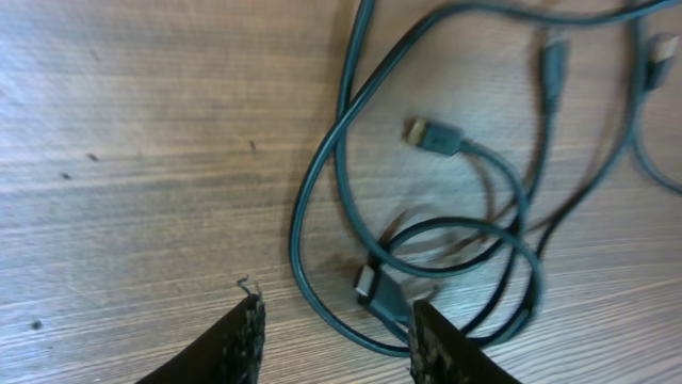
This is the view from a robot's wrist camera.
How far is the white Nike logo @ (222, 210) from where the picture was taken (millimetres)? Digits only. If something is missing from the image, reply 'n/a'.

n/a

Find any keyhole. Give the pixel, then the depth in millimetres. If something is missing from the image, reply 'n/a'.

n/a

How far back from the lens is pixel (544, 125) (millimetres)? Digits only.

208

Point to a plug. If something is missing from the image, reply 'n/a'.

(433, 134)

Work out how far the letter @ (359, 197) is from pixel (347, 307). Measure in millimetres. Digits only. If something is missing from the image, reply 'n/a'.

n/a

